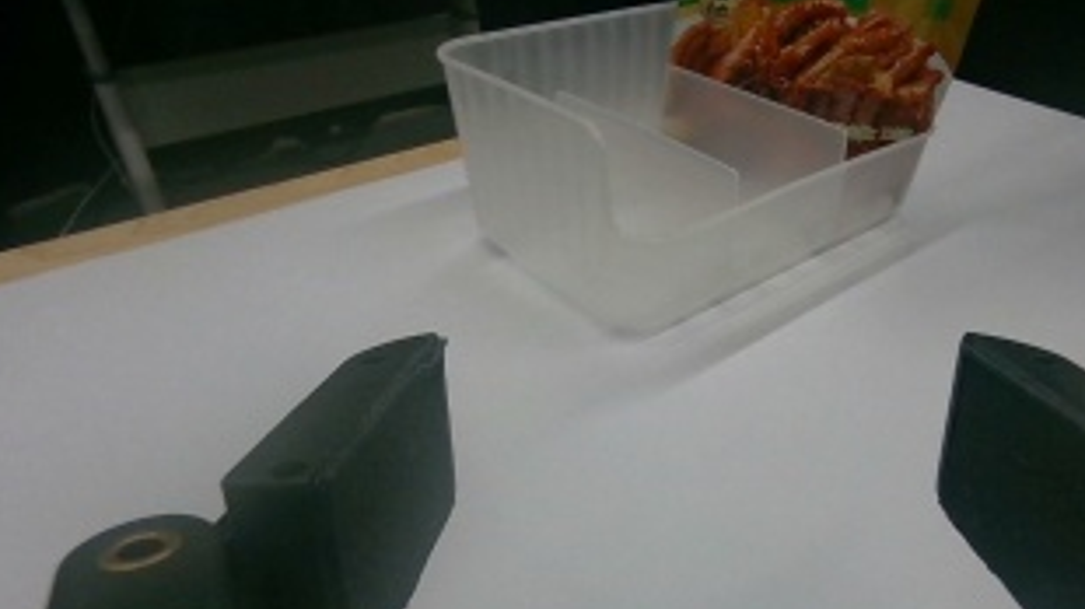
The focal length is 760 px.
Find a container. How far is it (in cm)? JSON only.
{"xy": [663, 187], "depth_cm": 34.8}
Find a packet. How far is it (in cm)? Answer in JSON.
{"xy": [845, 50], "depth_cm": 38.8}
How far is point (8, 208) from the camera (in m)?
1.537
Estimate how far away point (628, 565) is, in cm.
23.7
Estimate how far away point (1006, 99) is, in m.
0.642
